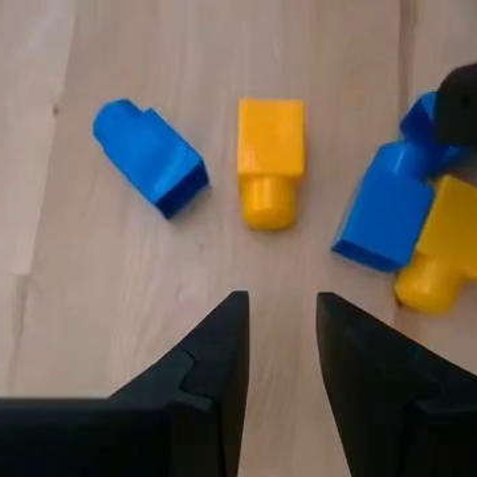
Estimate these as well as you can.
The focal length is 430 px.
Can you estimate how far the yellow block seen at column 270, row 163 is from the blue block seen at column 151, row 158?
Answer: 5.5 cm
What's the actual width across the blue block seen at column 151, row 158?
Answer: 3.2 cm
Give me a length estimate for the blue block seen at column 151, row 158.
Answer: 6.3 cm
